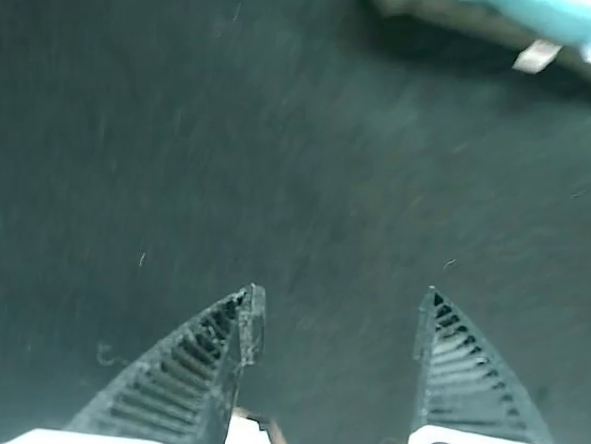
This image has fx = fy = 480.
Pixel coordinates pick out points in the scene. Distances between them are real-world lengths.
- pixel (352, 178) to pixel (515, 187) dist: 0.09 metres
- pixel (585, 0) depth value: 0.22 metres
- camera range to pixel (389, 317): 0.27 metres
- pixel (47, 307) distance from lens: 0.25 metres
